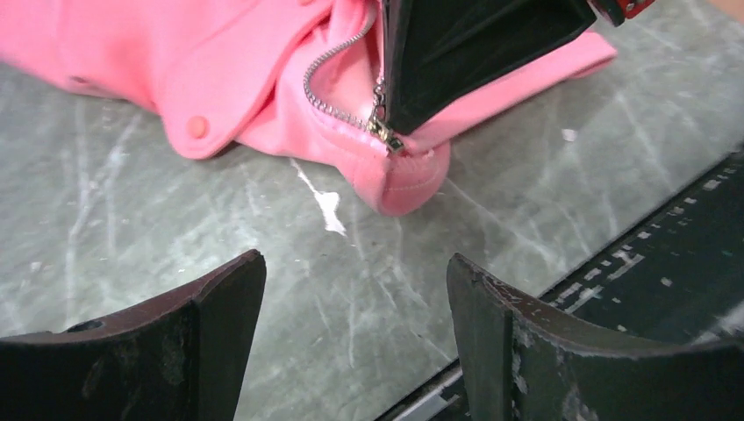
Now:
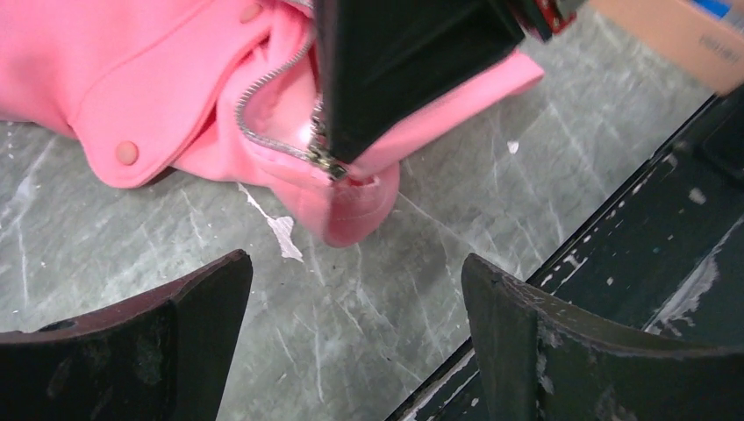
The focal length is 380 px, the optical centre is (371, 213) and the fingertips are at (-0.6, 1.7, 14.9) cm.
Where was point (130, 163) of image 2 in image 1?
[199, 136]
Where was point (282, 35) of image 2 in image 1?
[343, 15]
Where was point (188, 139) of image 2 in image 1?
[250, 115]
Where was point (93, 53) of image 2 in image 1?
[174, 36]
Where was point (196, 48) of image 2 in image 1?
[262, 30]
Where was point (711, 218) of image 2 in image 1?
out of view
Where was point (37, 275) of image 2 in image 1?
[120, 230]
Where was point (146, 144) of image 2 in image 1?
[213, 119]
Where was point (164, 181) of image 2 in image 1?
[228, 155]
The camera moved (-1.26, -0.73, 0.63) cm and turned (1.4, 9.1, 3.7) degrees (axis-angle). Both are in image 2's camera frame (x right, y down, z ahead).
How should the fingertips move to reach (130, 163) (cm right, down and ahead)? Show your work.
In image 1: (199, 136)
Lens distortion: small, but the parallax is too slight for a reliable depth
Depth ≈ 23.9 cm
Right of the camera = (x - centre x) · depth / focal length = (130 - 371) · 23.9 / 380 = -15.2 cm
Down from the camera = (y - centre y) · depth / focal length = (163 - 213) · 23.9 / 380 = -3.1 cm
Offset = (right, down, depth) - fingertips = (-15.2, -3.1, 23.9) - (-0.6, 1.7, 14.9) = (-14.6, -4.8, 9.0) cm
Between the fingers? no
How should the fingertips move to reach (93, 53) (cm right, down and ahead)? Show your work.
In image 1: (174, 36)
Lens distortion: small, but the parallax is too slight for a reliable depth
Depth ≈ 24.9 cm
Right of the camera ≈ -18.5 cm
Down from the camera ≈ -10.6 cm
Offset = (right, down, depth) - fingertips = (-18.5, -10.6, 24.9) - (-0.6, 1.7, 14.9) = (-17.9, -12.3, 10.0) cm
Between the fingers? no
